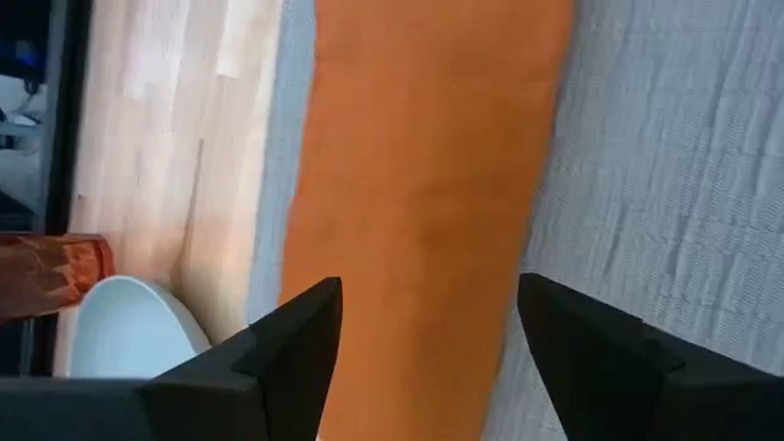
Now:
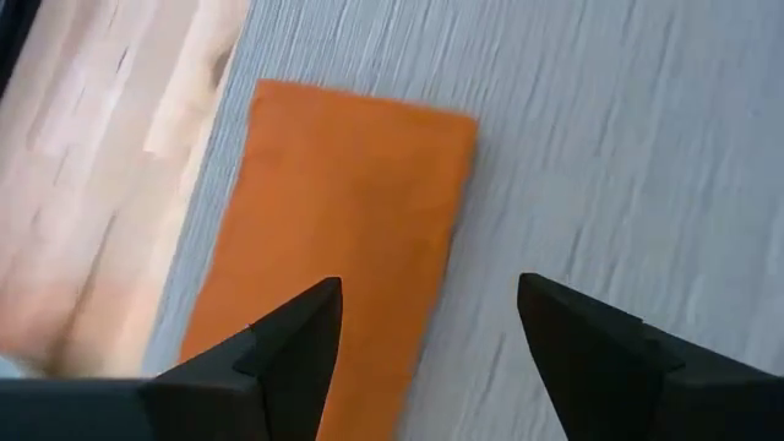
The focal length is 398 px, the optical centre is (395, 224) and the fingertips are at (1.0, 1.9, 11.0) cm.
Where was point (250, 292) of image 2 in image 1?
[340, 196]
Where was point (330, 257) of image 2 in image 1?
[419, 145]
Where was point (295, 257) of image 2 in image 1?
[382, 152]
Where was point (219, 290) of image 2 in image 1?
[310, 199]
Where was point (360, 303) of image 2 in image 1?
[455, 185]
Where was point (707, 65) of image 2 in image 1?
out of view
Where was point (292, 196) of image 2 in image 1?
[371, 88]
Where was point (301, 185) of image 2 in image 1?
[380, 74]
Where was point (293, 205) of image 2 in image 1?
[373, 97]
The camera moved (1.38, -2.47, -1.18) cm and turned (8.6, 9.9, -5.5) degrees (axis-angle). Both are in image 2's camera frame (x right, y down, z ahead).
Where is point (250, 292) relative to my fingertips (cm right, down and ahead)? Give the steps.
In image 1: (340, 196)
Lens distortion: small
Corrected for the turn = (340, 196) rotated by (-8.6, -9.9, 5.5) degrees = (268, 247)
Parallax in y = 247 - 292 = -45 px
Pixels from centre = 247 - 224 = 23 px
Depth = (focal length * move down - pixels from centre * move ahead) / parallax = (398 * (-2.47) - 23 * (-1.18)) / (-45) = (-983.06 - (-27.14)) / (-45) = -955.92 / (-45) = 21.2 cm
Right of the camera = (x - centre x) * depth / focal length = (250 - 395) * 21.2 / 398 = -7.7 cm
Down from the camera = (y - centre y) * depth / focal length = (292 - 224) * 21.2 / 398 = 3.6 cm
Offset = (right, down, depth) - fingertips = (-7.7, 3.6, 21.2) - (1.0, 1.9, 11.0) = (-8.7, 1.7, 10.2) cm
Between the fingers? no
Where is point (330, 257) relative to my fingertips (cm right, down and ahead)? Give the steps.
In image 1: (419, 145)
Lens distortion: small
Corrected for the turn = (419, 145) rotated by (-8.6, -9.9, 5.5) degrees = (355, 205)
Parallax in y = 205 - 257 = -52 px
Pixels from centre = 205 - 224 = -19 px
Depth = (focal length * move down - pixels from centre * move ahead) / parallax = (398 * (-2.47) - (-19) * (-1.18)) / (-52) = (-983.06 - 22.42) / (-52) = -1005.48 / (-52) = 19.3 cm
Right of the camera = (x - centre x) * depth / focal length = (330 - 395) * 19.3 / 398 = -3.2 cm
Down from the camera = (y - centre y) * depth / focal length = (257 - 224) * 19.3 / 398 = 1.6 cm
Offset = (right, down, depth) - fingertips = (-3.2, 1.6, 19.3) - (1.0, 1.9, 11.0) = (-4.2, -0.3, 8.3) cm
Between the fingers? no
